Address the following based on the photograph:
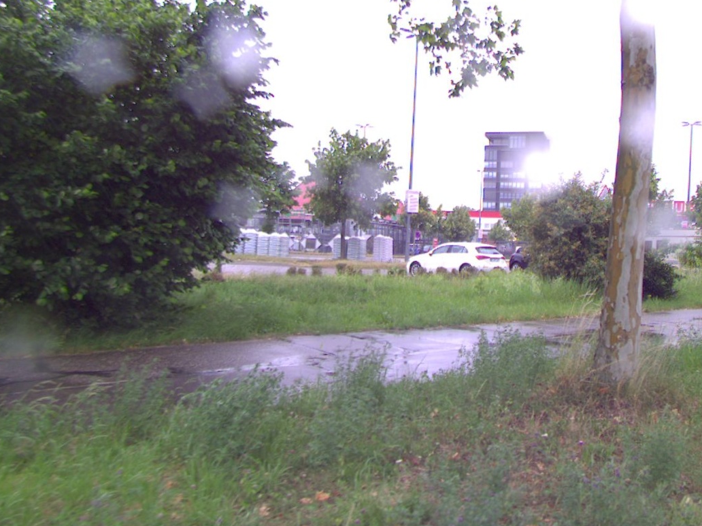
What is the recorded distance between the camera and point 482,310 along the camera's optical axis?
1305 cm

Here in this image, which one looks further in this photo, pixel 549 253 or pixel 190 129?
pixel 549 253

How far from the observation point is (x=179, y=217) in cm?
942

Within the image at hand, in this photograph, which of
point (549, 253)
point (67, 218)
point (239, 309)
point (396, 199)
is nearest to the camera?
point (67, 218)

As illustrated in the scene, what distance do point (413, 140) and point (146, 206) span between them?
29.4 meters

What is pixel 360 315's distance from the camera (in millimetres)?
13331

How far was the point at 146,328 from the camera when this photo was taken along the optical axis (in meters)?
9.85

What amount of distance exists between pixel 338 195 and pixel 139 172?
2829 centimetres

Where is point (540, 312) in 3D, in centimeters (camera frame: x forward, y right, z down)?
(1376, 397, 100)

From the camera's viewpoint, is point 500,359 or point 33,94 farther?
point 33,94

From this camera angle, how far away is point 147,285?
9279 millimetres

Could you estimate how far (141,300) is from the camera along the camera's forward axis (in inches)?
426

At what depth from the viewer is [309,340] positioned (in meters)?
9.85

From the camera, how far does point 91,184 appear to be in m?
8.58

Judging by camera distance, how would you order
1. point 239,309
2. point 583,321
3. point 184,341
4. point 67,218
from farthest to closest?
point 239,309, point 184,341, point 67,218, point 583,321

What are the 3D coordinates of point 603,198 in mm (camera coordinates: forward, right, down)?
(18381, 7143, -1743)

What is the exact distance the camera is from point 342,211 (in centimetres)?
3765

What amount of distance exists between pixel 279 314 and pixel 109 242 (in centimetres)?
310

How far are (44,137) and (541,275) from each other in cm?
1212

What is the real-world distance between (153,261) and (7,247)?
1.86 meters

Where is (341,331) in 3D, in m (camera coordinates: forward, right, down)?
(10.92, -0.12, 1.06)

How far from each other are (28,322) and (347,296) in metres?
6.84

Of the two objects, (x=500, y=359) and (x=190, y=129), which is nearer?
(x=500, y=359)
